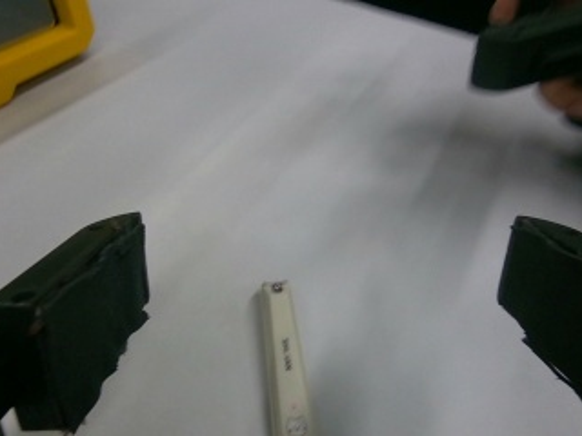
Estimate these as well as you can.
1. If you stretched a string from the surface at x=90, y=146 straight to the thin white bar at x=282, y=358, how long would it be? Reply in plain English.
The straight-line distance between the surface at x=90, y=146 and the thin white bar at x=282, y=358 is 170 mm.
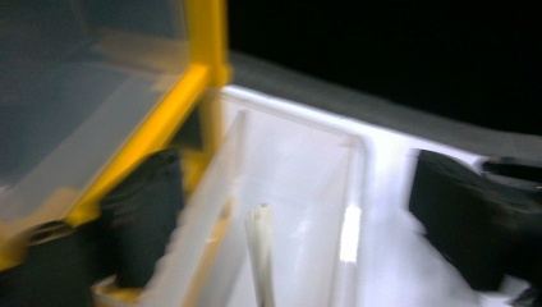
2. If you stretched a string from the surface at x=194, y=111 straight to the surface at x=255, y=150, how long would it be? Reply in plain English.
The straight-line distance between the surface at x=194, y=111 and the surface at x=255, y=150 is 50 mm.
